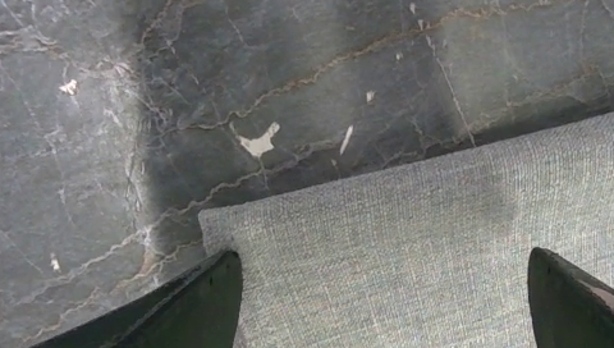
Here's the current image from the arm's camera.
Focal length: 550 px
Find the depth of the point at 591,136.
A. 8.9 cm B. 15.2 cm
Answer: B
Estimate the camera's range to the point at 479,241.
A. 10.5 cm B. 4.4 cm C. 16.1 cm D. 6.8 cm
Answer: C
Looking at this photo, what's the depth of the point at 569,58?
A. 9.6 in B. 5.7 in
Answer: B
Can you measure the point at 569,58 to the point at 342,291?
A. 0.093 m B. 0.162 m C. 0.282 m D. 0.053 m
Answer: A
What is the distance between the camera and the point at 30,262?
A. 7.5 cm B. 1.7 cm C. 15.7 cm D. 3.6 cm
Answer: C
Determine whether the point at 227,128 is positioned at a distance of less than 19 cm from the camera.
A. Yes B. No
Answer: A
